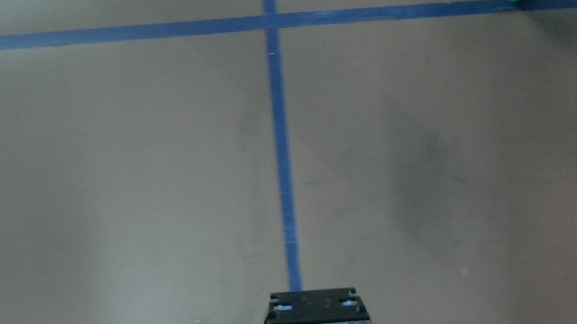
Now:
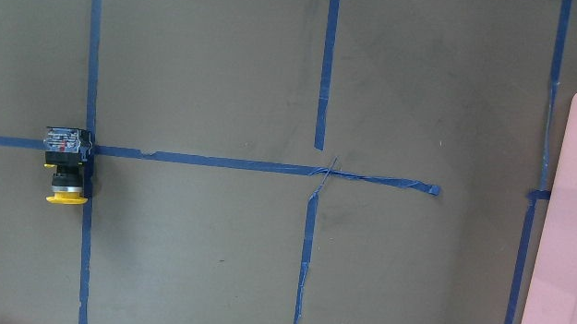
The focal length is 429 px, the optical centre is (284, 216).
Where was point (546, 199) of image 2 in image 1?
out of view
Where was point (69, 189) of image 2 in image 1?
out of view
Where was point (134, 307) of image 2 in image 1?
out of view
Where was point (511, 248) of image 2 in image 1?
out of view
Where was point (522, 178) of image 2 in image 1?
out of view
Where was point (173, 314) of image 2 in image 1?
out of view
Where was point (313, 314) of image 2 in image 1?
out of view
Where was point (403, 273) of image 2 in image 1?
out of view
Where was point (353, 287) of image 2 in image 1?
out of view
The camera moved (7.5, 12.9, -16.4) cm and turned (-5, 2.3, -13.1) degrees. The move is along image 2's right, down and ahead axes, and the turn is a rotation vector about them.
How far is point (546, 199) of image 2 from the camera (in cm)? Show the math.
Same point in image 1: out of view, so can't triangulate
Depth ≈ 45.8 cm
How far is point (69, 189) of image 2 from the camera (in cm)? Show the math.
Same point in image 1: out of view, so can't triangulate
Depth ≈ 43.2 cm
